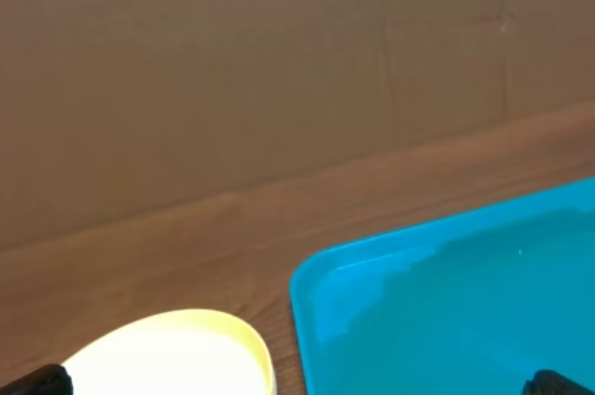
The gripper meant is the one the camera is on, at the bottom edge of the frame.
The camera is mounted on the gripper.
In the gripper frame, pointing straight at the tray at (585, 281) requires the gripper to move down.
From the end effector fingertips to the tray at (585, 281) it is 30.8 centimetres.
